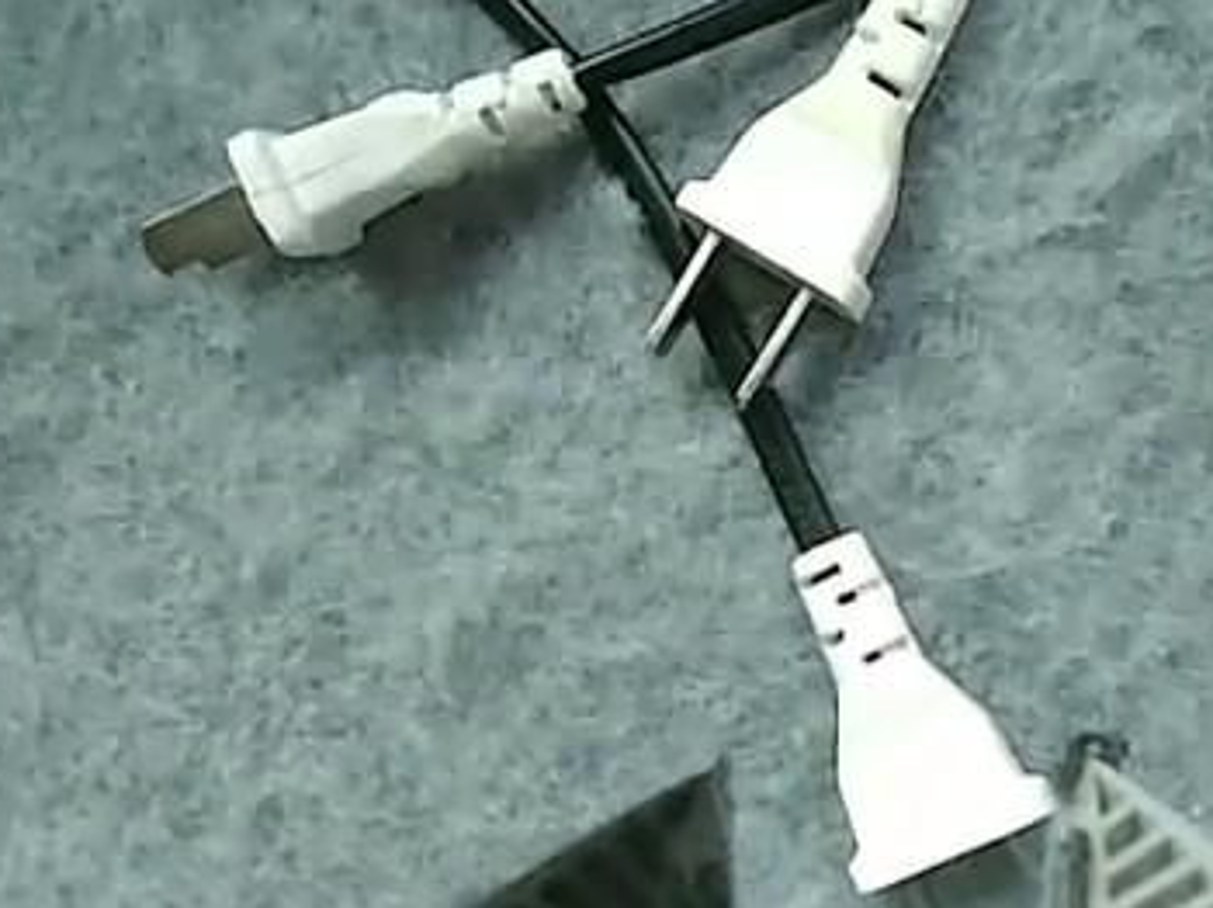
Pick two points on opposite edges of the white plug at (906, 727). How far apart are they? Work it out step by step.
True span ≈ 3.8 cm
Opposite edges: (830, 543), (960, 857)
Apparent span = √((960 - 830)² + (857 - 543)²) = 340 px
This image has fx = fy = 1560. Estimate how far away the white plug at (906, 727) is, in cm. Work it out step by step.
Distance = focal length · true span / apparent span = 1560 · 3.8 / 340 = 17.4 cm
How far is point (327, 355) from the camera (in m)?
0.197
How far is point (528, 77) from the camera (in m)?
0.178
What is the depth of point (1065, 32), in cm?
17.8
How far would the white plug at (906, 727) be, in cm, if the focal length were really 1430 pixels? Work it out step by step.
Distance = focal length · true span / apparent span = 1430 · 3.8 / 340 = 16.0 cm
